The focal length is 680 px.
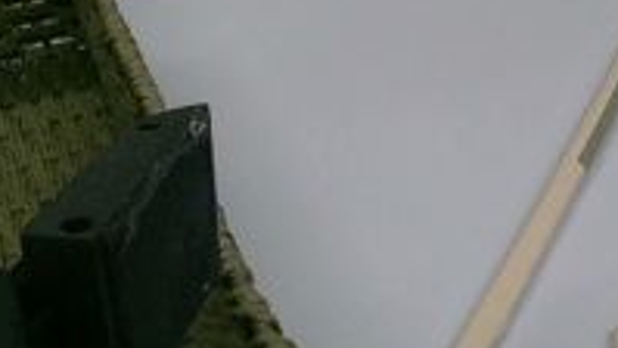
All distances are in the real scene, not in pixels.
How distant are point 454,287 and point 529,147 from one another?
0.325 feet

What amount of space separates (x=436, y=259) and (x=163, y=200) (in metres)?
0.21

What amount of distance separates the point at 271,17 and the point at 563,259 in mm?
239

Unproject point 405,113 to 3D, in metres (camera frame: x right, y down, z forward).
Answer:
(0.052, -0.032, 0.354)

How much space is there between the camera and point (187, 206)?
0.309 ft

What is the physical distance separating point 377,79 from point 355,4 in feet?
0.27

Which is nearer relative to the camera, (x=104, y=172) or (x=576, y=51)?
(x=104, y=172)

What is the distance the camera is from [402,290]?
0.27 meters

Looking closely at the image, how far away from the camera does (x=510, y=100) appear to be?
1.178 ft

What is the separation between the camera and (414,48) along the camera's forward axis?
0.40 metres

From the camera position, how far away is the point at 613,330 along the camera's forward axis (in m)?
0.25

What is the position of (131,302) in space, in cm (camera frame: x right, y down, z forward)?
(-1.9, 1.4, 7.6)

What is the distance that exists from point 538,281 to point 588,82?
15.2cm

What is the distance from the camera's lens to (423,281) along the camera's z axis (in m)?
0.28

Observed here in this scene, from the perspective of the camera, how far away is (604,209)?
0.30 meters

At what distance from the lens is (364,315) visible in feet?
0.87

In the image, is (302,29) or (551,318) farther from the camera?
(302,29)

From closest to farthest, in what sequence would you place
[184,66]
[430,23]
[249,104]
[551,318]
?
[551,318] → [249,104] → [184,66] → [430,23]

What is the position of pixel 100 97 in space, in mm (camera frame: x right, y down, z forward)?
(-106, -40, 364)

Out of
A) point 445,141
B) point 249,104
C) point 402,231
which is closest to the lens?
point 402,231

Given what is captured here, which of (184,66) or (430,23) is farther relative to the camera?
(430,23)

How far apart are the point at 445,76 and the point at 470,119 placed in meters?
0.04

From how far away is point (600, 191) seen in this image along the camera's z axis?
1.010 feet
